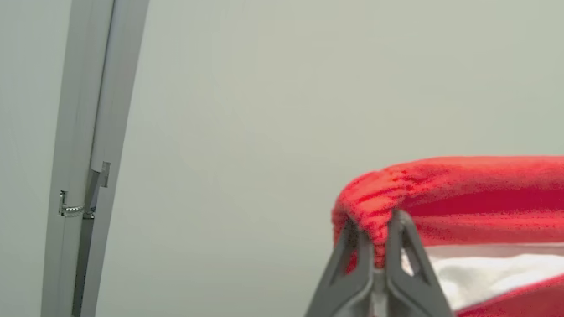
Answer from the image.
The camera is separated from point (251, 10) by 46.1 cm.
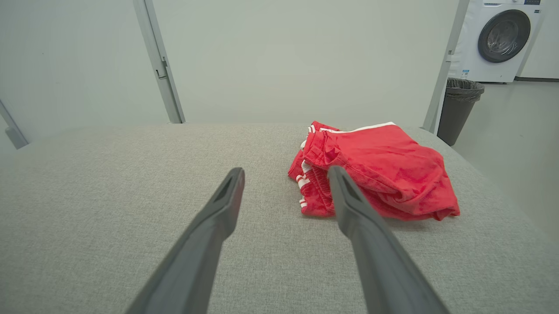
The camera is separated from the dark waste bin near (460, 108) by 100.4 cm.
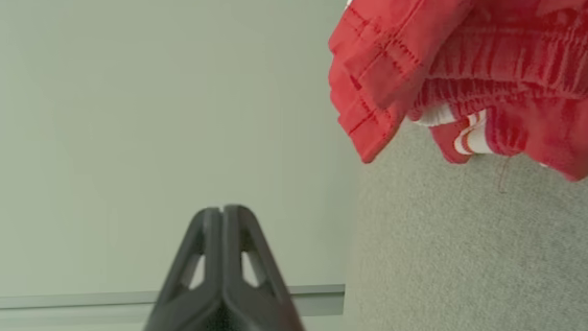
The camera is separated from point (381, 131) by 18.1 cm.
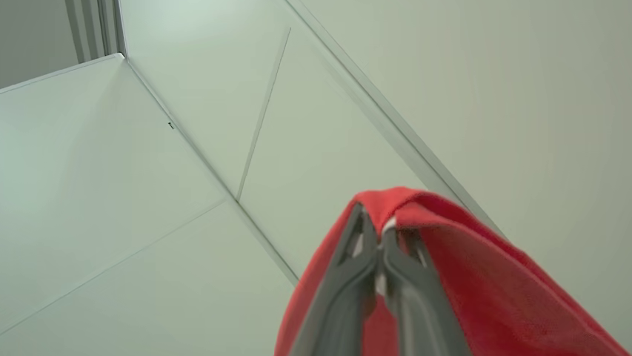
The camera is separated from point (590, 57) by 35.5 cm.
